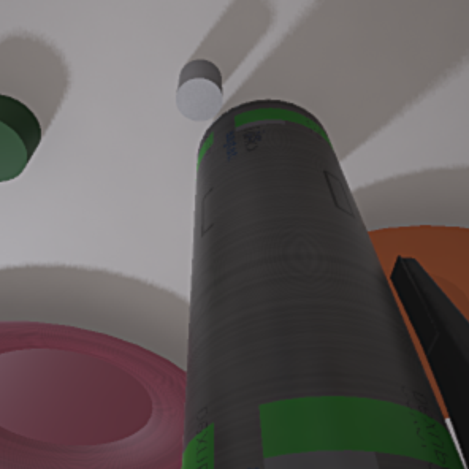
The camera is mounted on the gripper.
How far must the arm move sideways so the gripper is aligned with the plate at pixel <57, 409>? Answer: left by 0.093 meters
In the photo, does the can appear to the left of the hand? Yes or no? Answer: no
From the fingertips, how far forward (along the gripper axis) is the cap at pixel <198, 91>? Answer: about 0.059 meters
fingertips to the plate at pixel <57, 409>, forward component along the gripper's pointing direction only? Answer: about 0.080 meters
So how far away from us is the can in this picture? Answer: about 0.080 meters
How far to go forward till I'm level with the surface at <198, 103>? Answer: about 0.059 meters
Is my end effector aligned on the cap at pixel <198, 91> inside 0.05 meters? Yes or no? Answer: yes
